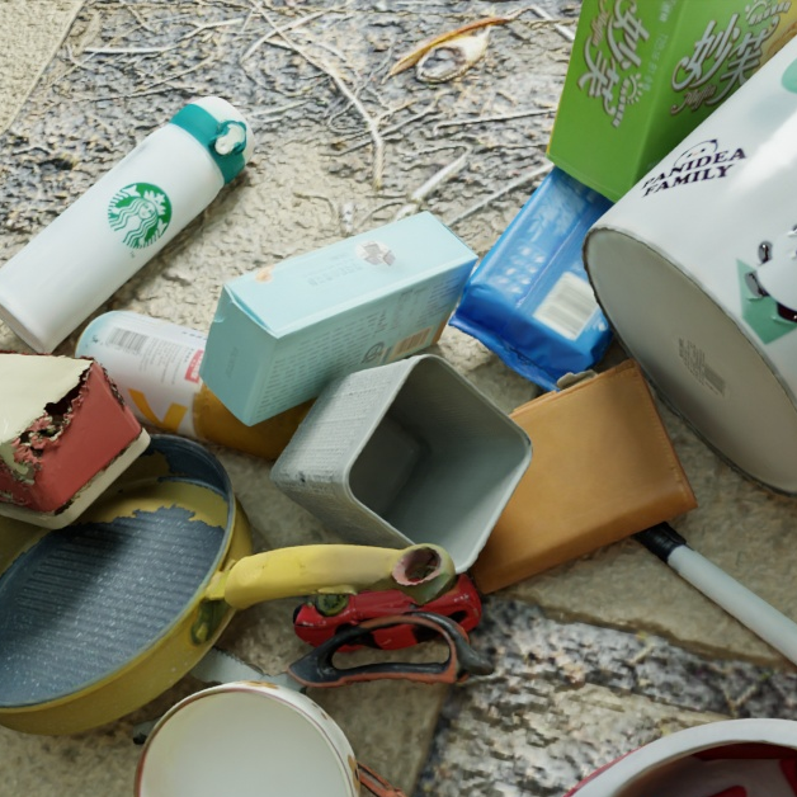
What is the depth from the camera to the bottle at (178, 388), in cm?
74.4
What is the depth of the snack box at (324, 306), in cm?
69.8
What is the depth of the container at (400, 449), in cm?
64.8
